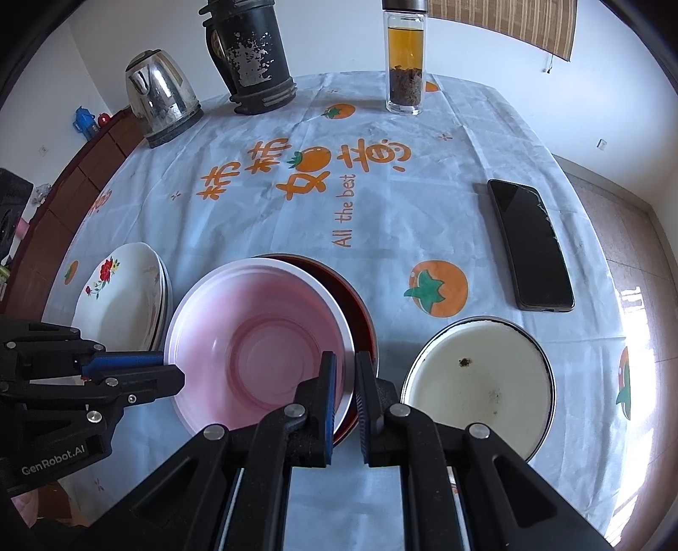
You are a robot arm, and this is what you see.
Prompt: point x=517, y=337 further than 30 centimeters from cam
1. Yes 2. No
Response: 2

